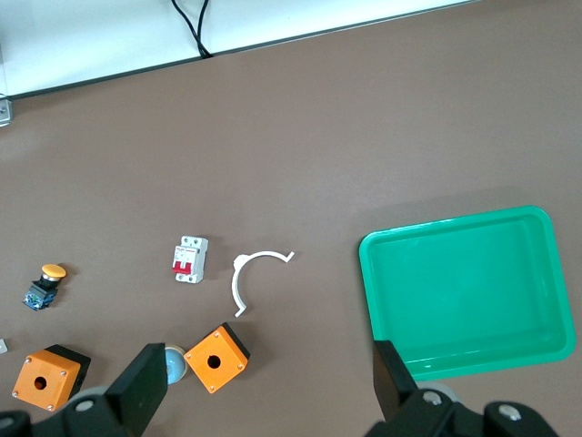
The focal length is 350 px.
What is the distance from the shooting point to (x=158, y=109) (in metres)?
0.665

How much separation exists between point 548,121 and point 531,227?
196 millimetres

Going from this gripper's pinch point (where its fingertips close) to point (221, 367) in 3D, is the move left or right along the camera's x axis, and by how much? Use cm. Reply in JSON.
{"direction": "left", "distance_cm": 10.7}

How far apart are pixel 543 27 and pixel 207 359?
836mm

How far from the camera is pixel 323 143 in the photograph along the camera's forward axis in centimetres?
64.8

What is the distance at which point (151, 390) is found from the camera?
0.133 metres

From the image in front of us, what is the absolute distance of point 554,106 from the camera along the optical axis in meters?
0.632

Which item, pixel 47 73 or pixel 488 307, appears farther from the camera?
pixel 47 73

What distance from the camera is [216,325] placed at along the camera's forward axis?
64.2 cm

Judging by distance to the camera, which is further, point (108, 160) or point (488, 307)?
point (108, 160)

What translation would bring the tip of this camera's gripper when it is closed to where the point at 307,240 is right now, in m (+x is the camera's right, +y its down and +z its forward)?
(0.037, -0.022, 0.478)

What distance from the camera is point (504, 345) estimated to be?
61.6 centimetres

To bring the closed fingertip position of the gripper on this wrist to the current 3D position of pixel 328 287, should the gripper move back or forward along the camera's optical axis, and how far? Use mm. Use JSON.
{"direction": "forward", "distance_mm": 473}

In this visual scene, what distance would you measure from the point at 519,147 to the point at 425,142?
170 mm

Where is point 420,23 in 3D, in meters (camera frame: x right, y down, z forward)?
(0.237, -0.366, 0.650)

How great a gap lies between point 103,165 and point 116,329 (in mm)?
309

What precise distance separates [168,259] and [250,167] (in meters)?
0.227

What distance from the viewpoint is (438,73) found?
25.37 inches

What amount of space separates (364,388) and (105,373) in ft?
1.565

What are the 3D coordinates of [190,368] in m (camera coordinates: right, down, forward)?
(-0.188, 0.271, 0.641)

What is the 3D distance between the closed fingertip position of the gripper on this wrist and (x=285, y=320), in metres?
0.489

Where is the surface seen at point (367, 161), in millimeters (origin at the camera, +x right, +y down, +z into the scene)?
(136, -107, 643)

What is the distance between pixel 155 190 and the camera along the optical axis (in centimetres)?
65.9

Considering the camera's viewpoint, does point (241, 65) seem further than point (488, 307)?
Yes

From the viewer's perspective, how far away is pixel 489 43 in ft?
2.108
